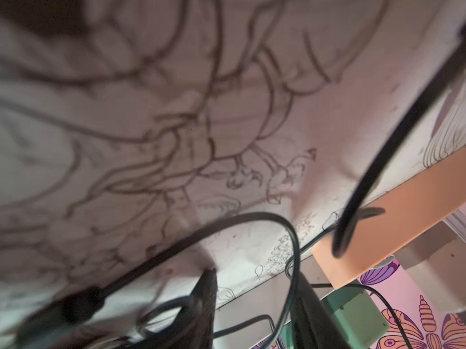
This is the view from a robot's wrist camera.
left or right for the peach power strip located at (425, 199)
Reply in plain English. Looks like right.
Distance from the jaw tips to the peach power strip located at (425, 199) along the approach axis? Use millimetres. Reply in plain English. About 67 mm along the axis.
